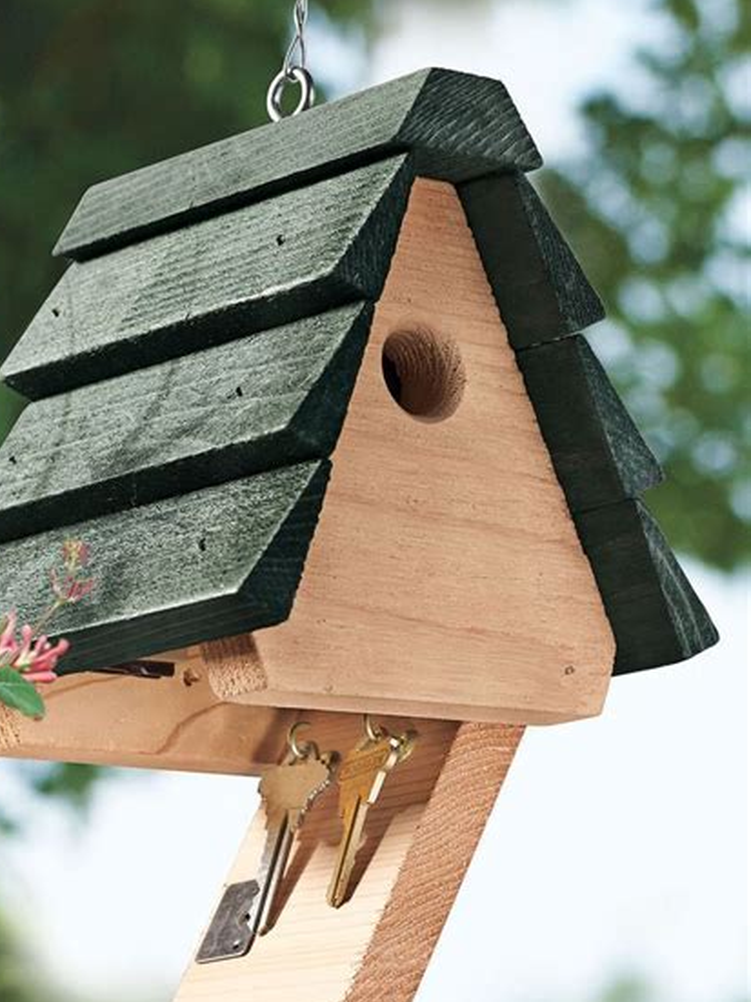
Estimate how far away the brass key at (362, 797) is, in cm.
147.5
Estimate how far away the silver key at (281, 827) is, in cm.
151.2
